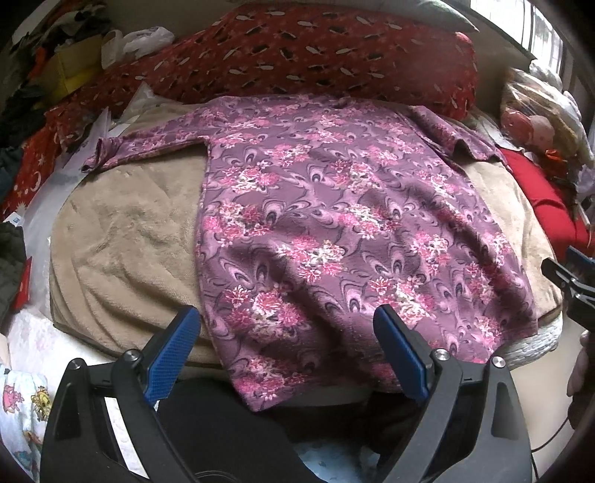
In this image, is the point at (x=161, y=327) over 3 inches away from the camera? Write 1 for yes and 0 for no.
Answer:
1
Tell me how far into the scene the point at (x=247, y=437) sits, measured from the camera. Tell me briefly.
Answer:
Its depth is about 6.2 inches.
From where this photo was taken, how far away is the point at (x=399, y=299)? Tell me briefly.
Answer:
I'd estimate 7.6 inches.
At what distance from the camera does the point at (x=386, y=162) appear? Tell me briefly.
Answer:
11.8 inches or so.
